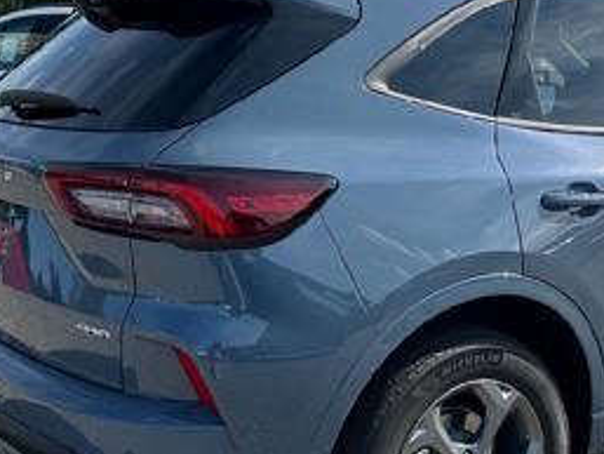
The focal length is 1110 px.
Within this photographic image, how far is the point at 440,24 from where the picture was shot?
297 centimetres

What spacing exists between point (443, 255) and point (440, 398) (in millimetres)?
373

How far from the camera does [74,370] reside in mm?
2831

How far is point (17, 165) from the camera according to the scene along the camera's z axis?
2998mm

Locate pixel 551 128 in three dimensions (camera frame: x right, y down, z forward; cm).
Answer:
(70, -28, 305)

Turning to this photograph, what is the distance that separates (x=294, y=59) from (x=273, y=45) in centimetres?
6

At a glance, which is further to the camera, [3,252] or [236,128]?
[3,252]

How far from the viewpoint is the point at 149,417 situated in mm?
2608

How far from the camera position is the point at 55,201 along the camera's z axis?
284cm

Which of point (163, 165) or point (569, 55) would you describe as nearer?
point (163, 165)

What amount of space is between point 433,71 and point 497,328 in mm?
716

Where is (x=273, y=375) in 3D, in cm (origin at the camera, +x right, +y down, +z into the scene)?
(-6, 34, 256)

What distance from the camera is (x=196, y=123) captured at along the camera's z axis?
8.75 ft

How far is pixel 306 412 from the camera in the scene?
2605 millimetres

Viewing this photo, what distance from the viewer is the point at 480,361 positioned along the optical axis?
2840 millimetres

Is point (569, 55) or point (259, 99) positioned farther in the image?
point (569, 55)

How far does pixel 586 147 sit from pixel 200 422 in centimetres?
134

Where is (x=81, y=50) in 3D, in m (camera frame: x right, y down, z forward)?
(-0.61, -0.49, 3.21)

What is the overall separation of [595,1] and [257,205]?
1.40 m

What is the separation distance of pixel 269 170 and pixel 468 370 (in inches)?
29.5

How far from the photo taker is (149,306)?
2.62 metres
